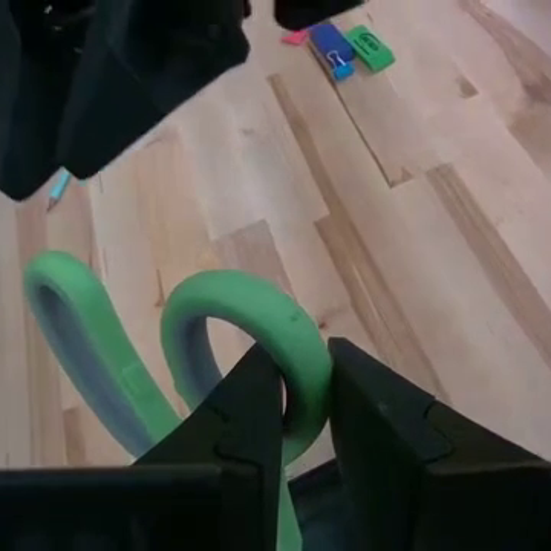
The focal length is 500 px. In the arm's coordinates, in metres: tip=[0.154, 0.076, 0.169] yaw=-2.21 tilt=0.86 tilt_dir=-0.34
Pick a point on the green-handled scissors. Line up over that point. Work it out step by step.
Green-handled scissors: pixel (227, 296)
Spot straight below the gripper: (314, 356)
Offset right in the picture ≈ -0.010 m
Offset up in the picture ≈ 0.005 m
Picture right, in the arm's axes = (cos(yaw), sin(yaw)) = (cos(-2.21), sin(-2.21)) = (-0.597, -0.803)
Picture up, in the arm's axes = (-sin(yaw), cos(yaw)) = (0.803, -0.597)
Move = offset right × picture right + offset up × picture up = -0.010 × (-0.597, -0.803) + 0.005 × (0.803, -0.597) = (0.010, 0.005) m
New position = tip + move = (0.154, 0.076) + (0.010, 0.005) = (0.164, 0.081) m
Length of the move = √(0.010² + 0.005²) = 0.011 m
Lined up before the move (within 0.02 m)? 0.011 < 0.02, so yes
